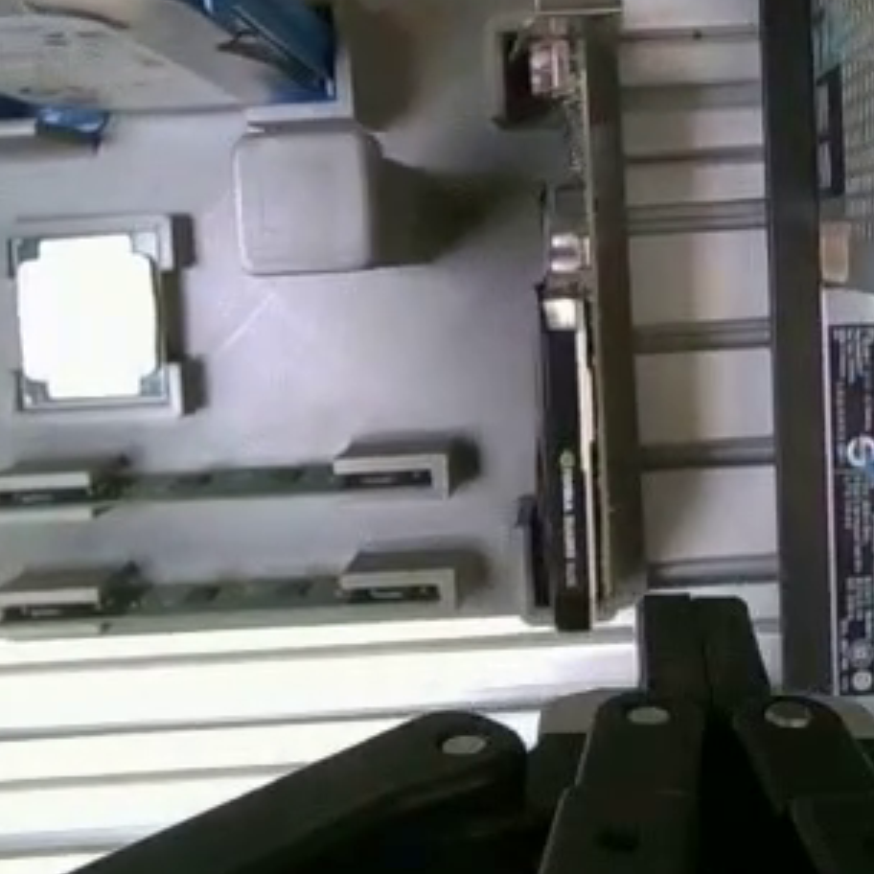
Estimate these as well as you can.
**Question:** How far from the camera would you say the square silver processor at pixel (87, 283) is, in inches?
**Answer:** 13.9 inches.

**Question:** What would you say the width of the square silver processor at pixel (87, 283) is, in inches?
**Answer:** 1.8 inches.

